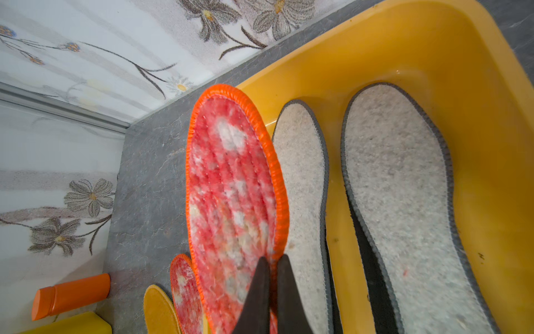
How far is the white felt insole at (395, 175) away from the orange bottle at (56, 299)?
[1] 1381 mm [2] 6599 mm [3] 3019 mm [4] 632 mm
4
